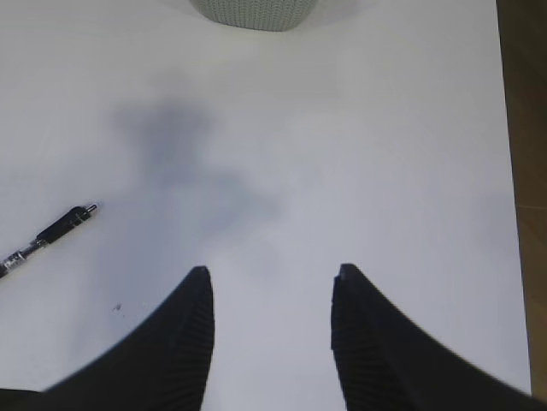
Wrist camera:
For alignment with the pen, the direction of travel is left.
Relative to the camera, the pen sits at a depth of 15.4 inches.
